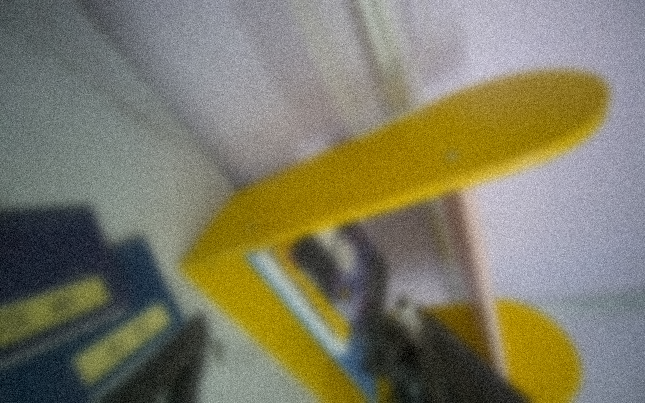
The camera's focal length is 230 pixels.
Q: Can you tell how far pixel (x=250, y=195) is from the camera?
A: 0.449 m.
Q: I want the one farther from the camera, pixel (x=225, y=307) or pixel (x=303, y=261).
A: Pixel (x=225, y=307).
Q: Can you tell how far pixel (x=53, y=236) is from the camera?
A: 0.246 m.
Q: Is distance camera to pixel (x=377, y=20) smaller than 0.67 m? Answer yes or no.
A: Yes.
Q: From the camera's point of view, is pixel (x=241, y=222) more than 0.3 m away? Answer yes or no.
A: Yes.
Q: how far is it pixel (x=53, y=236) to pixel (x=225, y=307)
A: 0.244 m.
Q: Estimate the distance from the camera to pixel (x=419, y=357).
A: 0.097 m.
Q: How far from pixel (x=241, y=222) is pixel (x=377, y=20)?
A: 0.342 m.
